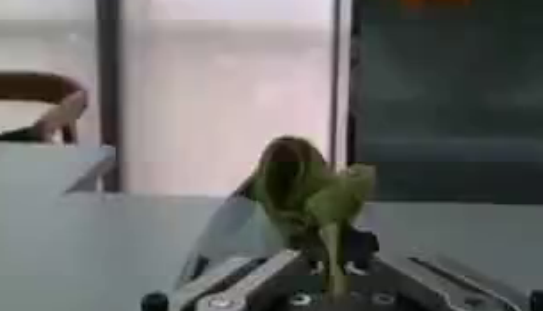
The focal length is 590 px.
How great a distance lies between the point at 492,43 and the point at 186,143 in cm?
94.5

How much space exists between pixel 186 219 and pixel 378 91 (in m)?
1.034

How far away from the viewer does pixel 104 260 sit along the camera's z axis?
51.7cm

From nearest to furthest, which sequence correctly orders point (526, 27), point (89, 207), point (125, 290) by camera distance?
point (125, 290)
point (89, 207)
point (526, 27)

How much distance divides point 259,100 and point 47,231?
1.242 m

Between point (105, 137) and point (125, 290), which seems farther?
point (105, 137)

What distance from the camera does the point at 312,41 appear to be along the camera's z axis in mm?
1711

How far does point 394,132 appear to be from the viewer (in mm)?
1245

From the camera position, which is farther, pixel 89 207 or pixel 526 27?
pixel 526 27

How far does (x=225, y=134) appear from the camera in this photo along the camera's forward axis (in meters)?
1.820

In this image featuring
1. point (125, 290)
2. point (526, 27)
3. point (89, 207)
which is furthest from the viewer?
point (526, 27)

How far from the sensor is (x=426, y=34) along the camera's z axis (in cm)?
149.5

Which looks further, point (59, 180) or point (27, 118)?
point (27, 118)

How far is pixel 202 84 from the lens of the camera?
5.876 ft

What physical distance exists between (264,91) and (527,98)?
74.4 cm

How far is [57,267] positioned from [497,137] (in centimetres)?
96.4

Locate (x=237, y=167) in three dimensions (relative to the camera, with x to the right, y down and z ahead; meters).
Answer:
(-0.103, 0.035, 1.838)

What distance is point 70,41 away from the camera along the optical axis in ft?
5.929

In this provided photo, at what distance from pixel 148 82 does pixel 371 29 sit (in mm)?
714

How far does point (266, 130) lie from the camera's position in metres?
1.797

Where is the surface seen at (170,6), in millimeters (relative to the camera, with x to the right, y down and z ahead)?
(-304, -450, 1743)

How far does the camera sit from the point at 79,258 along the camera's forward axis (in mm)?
521

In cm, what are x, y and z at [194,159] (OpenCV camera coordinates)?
(-23.7, 0.7, 185.2)
